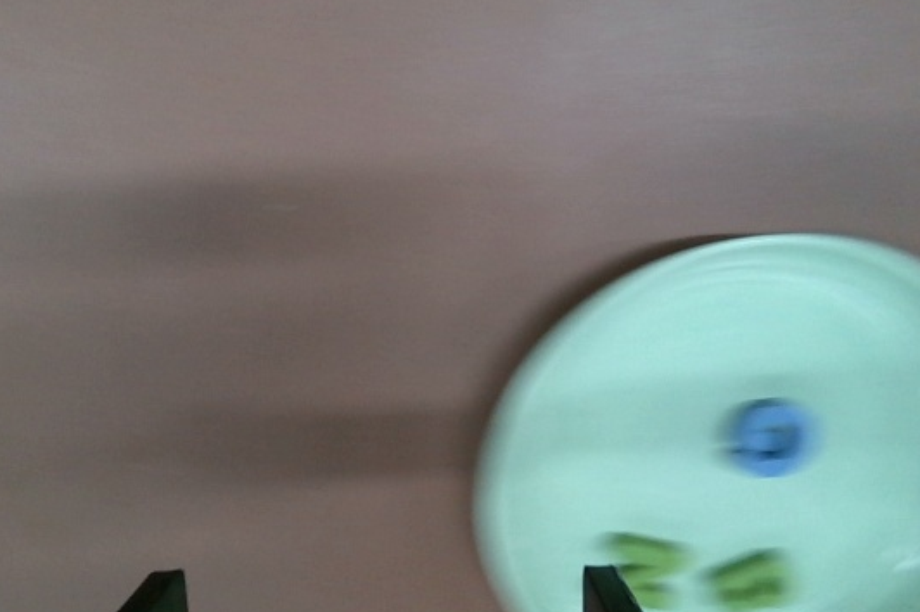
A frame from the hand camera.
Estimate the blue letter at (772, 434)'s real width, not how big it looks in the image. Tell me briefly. Width-wise, the blue letter at (772, 434) comes in at 3cm.
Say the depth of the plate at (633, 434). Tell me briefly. In camera coordinates, the plate at (633, 434) has a depth of 27cm.
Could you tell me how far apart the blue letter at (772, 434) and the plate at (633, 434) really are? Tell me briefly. The 3D distance between the blue letter at (772, 434) and the plate at (633, 434) comes to 5cm.
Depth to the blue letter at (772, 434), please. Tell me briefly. The blue letter at (772, 434) has a depth from the camera of 26cm.
